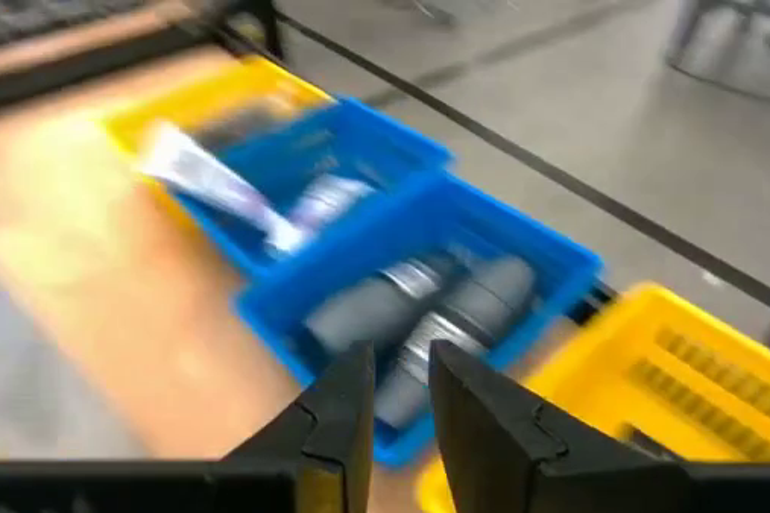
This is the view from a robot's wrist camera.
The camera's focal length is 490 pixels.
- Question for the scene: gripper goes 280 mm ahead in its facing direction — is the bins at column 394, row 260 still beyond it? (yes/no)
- No
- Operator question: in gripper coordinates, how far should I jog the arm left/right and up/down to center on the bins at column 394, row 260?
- Right 15 mm, down 42 mm
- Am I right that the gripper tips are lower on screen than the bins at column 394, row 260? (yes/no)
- Yes
